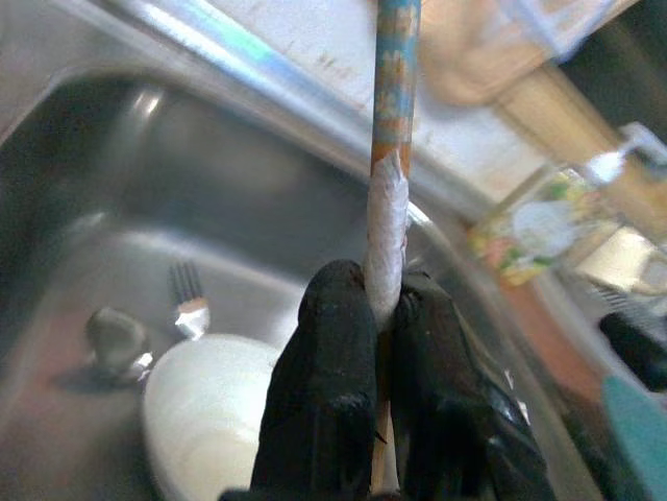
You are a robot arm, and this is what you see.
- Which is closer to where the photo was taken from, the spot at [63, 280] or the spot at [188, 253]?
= spot at [63, 280]
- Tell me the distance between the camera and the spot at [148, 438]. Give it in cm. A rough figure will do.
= 25
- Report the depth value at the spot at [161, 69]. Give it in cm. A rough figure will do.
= 30
